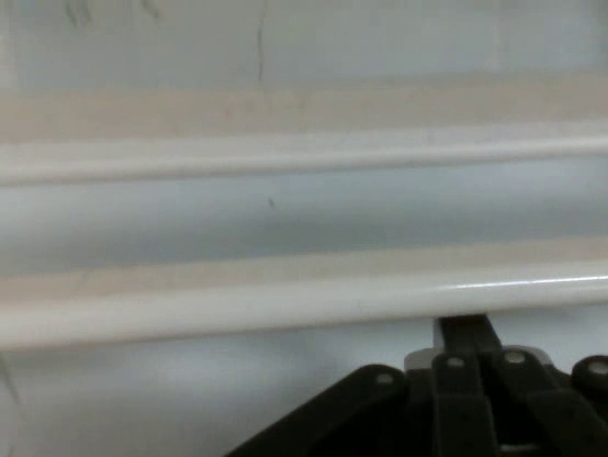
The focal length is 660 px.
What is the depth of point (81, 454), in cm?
28.0
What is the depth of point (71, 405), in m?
0.279
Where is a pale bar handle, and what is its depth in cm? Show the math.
Pixel: (329, 291)
Edge pixels: (348, 253), (353, 321)
Size in the image = sqrt((353 - 348)**2 + (321 - 253)**2) = 68 px
Physical size ~ 1.7 cm
Depth = focal length * physical size / size in the image = 660 * 1.7 / 68 = 16.5 cm
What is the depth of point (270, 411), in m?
0.285
